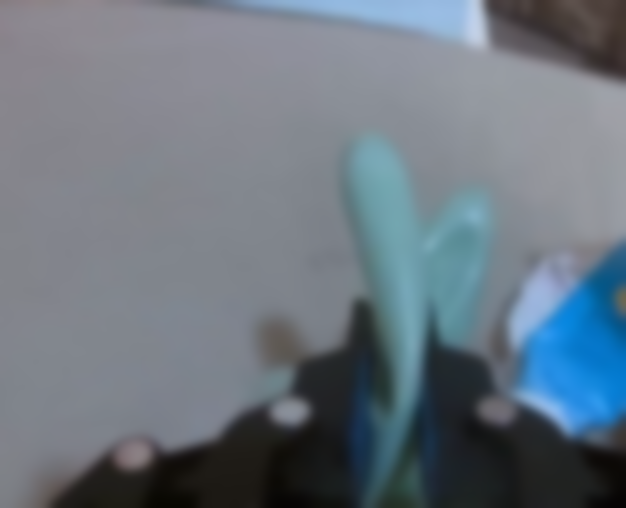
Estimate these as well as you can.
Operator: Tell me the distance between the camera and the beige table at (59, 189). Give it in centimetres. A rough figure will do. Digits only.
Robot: 24
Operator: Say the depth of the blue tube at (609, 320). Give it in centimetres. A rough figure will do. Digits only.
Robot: 17
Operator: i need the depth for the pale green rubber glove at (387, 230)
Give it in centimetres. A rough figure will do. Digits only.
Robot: 10
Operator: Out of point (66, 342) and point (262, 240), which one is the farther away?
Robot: point (262, 240)
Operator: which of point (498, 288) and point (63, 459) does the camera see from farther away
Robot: point (498, 288)
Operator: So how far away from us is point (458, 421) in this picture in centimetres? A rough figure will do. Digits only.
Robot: 8
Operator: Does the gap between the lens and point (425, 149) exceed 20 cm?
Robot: Yes
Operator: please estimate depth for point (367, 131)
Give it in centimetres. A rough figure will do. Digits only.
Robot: 29
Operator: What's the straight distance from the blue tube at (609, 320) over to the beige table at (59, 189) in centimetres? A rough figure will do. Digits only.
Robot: 26
